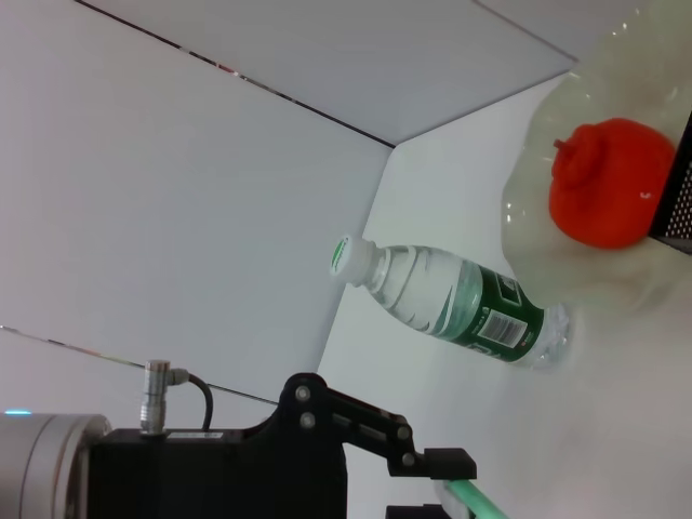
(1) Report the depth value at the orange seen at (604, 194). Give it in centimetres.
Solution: I'd estimate 42.7 cm.
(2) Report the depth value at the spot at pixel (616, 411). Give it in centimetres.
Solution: I'd estimate 41.3 cm.
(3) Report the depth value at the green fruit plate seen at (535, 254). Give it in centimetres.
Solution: I'd estimate 47.4 cm.
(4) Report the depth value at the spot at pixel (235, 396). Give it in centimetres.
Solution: I'd estimate 89.4 cm.
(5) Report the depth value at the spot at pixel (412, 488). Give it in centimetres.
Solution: I'd estimate 59.5 cm.
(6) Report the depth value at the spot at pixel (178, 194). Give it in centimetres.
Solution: I'd estimate 85.9 cm.
